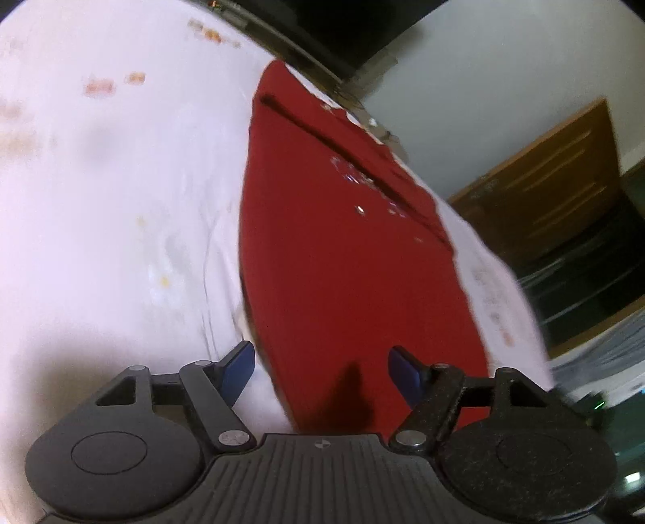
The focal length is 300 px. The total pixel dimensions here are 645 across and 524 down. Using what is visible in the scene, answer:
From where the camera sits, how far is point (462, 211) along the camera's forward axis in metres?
1.560

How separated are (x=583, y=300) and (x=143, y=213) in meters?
3.893

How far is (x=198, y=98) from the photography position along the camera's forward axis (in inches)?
7.62

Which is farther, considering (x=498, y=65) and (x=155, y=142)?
(x=498, y=65)

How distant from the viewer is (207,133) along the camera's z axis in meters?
0.184

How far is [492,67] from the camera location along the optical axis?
99.7 centimetres

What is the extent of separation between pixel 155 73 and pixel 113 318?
20.0 cm

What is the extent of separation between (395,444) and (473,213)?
5.796 ft

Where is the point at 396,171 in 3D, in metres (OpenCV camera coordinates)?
(0.124, -0.196, 0.513)

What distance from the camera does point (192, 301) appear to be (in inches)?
5.33

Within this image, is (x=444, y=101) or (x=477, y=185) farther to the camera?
(x=477, y=185)

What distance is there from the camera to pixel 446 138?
133.3 cm

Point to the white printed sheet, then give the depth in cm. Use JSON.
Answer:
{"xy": [121, 202], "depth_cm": 12.4}

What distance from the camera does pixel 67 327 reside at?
0.083 meters

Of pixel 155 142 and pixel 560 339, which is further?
pixel 560 339

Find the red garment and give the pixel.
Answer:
(343,258)

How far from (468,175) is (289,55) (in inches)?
45.63

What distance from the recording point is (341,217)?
267mm

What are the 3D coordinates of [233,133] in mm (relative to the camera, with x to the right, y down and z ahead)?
(-71, -114, 207)
